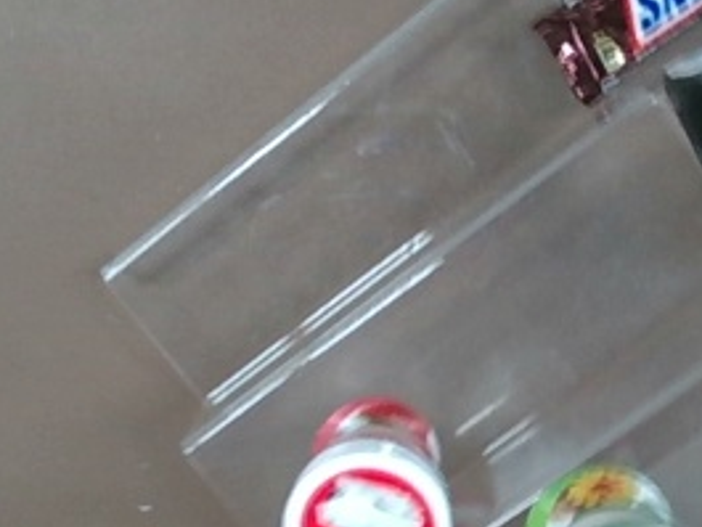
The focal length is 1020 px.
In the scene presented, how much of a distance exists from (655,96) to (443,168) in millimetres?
116

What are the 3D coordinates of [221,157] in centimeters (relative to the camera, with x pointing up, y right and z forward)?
(4.8, -6.0, 48.7)

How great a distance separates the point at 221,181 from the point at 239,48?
60mm

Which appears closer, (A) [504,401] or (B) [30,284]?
(A) [504,401]

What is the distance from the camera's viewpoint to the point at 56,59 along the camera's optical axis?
48.7 centimetres

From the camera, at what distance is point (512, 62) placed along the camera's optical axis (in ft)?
1.55

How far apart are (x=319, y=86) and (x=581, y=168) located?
0.14m

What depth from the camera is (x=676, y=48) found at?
442mm

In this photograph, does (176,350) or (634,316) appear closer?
(634,316)

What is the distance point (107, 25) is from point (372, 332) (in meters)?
0.20

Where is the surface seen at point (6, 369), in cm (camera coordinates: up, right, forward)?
(-5.3, -16.9, 50.5)

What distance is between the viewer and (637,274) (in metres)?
0.40

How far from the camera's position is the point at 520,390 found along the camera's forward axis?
1.329ft

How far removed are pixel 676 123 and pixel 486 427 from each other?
0.14 m

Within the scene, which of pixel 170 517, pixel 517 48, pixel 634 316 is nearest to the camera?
pixel 634 316

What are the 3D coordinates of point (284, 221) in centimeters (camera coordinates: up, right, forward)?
(1.9, -3.1, 48.8)

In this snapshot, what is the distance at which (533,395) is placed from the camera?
1.330 feet

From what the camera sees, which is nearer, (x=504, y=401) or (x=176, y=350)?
(x=504, y=401)

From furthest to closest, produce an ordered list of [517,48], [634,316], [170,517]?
[170,517], [517,48], [634,316]

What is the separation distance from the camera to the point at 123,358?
19.71 inches

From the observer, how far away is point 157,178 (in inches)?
19.30

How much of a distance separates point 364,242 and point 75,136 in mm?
143

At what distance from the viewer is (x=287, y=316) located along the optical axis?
49.3 cm
